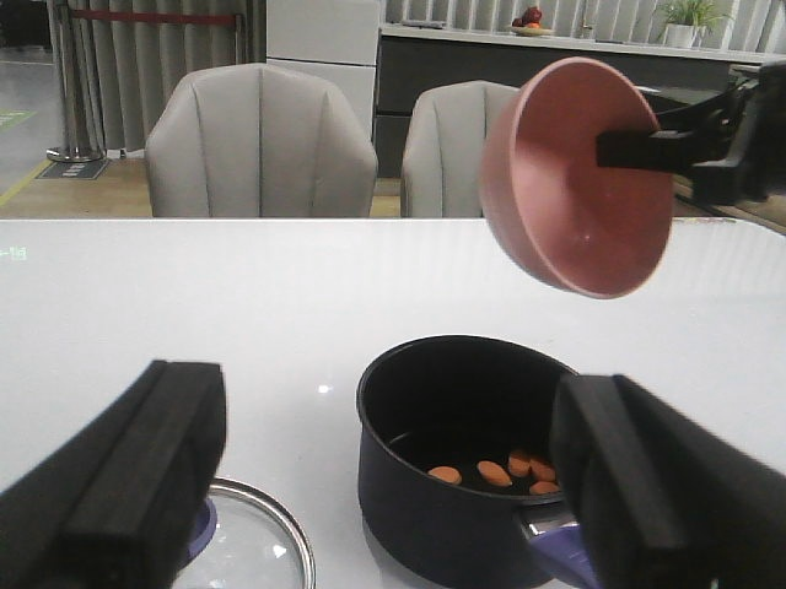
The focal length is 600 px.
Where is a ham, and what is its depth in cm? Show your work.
Pixel: (498, 469)
Endpoints: (477, 465), (511, 482)
Size in the image = √((511 - 477)² + (482 - 465)²) = 38 px
Real size ≈ 2.7 cm
Distance from the camera = focal length × real size / size in the image = 600 × 2.7 / 38 = 42.6 cm
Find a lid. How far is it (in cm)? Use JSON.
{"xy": [252, 552], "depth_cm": 38.1}
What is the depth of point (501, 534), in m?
0.333
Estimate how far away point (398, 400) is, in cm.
46.4
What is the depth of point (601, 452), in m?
0.089
